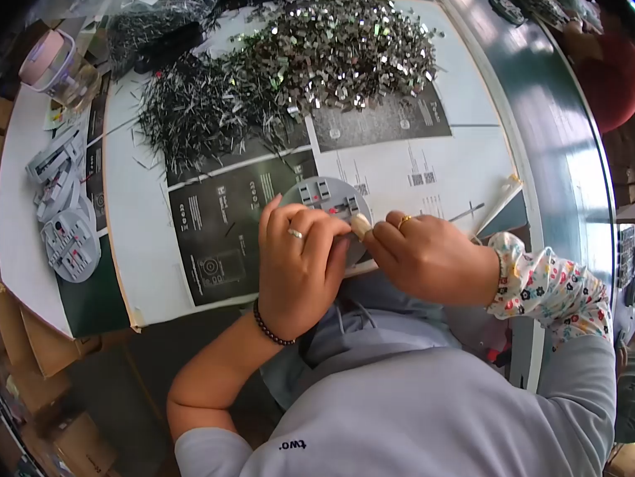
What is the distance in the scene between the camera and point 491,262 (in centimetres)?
19.7

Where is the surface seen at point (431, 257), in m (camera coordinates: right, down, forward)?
(0.093, 0.014, 0.194)

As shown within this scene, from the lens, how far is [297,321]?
229mm

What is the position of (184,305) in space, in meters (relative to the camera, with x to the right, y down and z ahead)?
(-0.165, 0.079, 0.276)

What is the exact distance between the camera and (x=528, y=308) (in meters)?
0.182

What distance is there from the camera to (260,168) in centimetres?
27.9

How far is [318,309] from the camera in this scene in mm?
233

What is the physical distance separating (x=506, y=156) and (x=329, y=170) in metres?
0.273

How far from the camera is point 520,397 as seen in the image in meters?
0.130

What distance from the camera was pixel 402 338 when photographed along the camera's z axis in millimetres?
361

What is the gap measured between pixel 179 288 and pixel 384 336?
30.0 centimetres

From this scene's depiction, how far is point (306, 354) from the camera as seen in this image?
1.250ft

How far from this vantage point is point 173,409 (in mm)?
233

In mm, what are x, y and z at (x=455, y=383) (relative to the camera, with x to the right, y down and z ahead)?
(115, 121, 166)

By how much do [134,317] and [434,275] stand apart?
36.3 centimetres

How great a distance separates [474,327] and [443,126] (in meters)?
1.467
